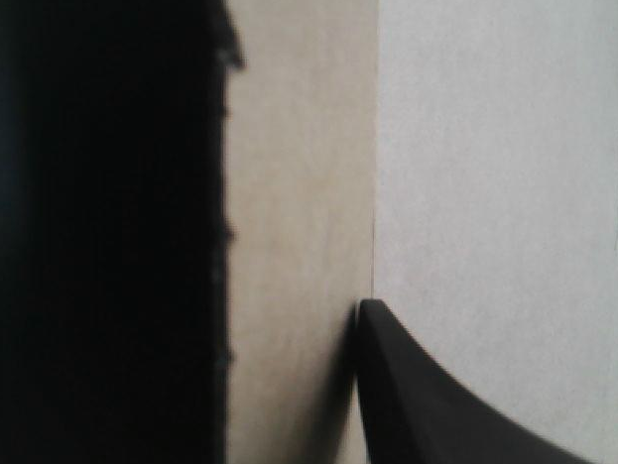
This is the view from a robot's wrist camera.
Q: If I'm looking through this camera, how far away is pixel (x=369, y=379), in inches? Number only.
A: 4.0
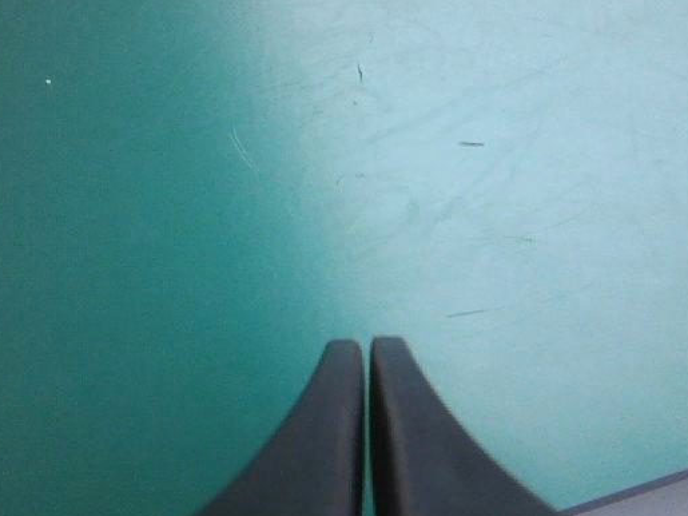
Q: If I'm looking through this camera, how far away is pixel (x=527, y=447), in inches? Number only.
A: 8.8
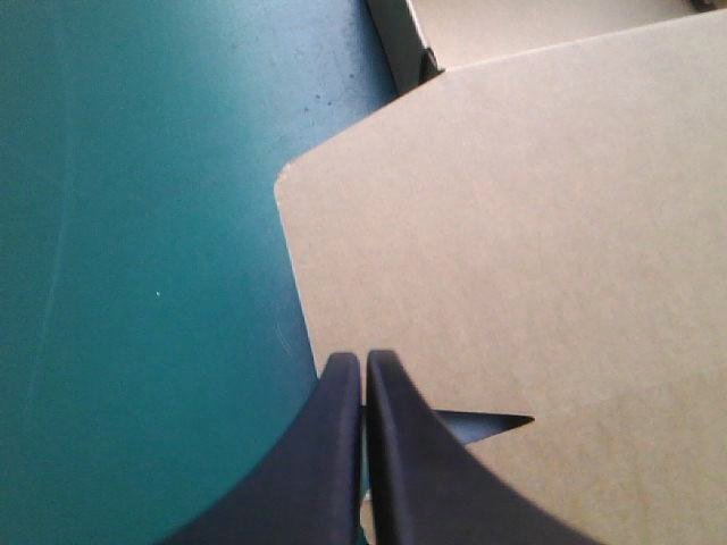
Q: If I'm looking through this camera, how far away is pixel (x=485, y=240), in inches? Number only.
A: 9.9
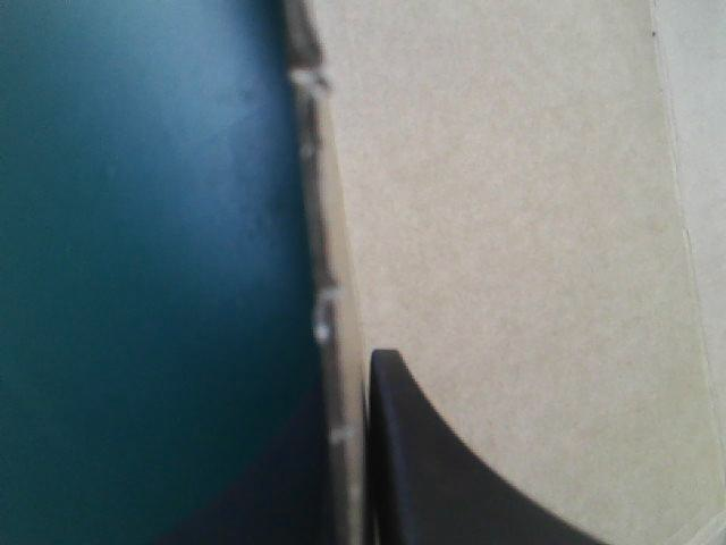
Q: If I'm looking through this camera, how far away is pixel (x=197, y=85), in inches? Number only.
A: 9.9
